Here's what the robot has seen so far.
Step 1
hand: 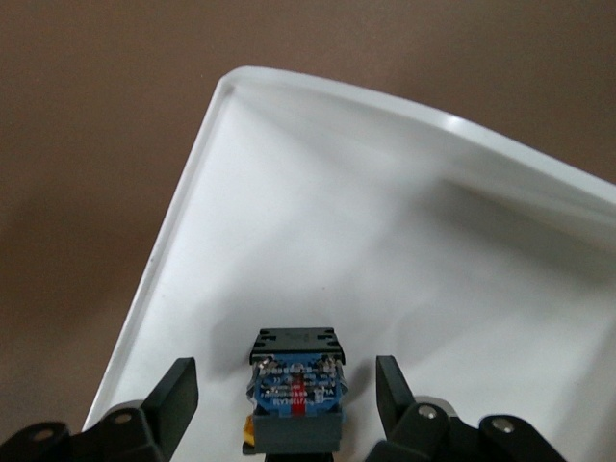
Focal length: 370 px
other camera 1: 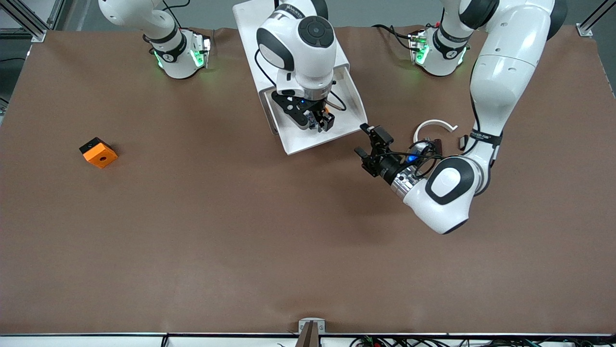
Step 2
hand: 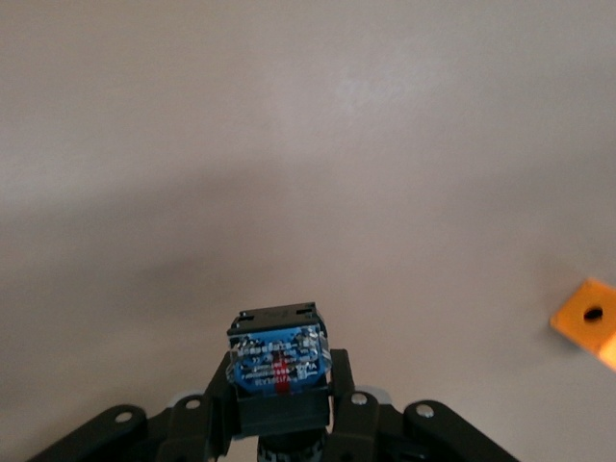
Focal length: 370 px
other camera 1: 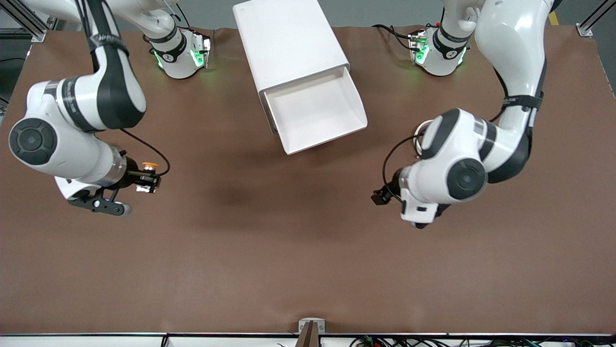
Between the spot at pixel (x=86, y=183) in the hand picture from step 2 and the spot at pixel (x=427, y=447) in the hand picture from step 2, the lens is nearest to the spot at pixel (x=427, y=447) in the hand picture from step 2.
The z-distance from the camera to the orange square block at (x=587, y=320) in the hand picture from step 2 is 419 mm.
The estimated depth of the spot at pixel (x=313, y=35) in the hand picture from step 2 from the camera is 365 mm.
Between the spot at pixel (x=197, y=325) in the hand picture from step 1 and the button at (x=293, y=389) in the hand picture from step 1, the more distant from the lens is the spot at pixel (x=197, y=325) in the hand picture from step 1.
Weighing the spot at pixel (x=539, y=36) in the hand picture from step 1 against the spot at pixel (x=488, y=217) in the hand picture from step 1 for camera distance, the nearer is the spot at pixel (x=488, y=217) in the hand picture from step 1.
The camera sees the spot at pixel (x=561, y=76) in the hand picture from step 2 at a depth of 389 mm.
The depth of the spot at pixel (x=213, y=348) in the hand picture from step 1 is 151 mm.
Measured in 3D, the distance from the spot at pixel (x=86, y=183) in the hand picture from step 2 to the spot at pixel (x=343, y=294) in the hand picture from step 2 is 304 mm.
